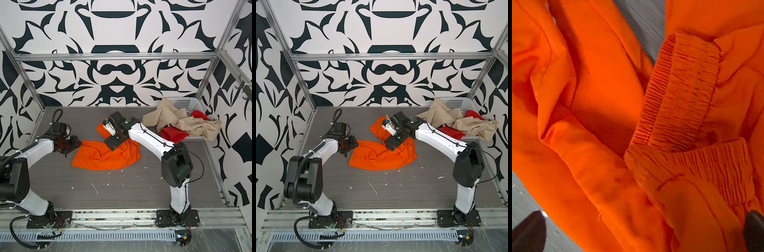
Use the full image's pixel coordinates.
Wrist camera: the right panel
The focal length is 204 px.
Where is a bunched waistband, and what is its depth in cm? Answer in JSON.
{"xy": [679, 96], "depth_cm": 18.3}
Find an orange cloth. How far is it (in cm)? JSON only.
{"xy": [556, 62], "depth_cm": 19.3}
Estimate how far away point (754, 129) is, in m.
0.20
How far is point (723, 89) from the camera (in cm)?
19.3
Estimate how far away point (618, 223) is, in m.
0.14
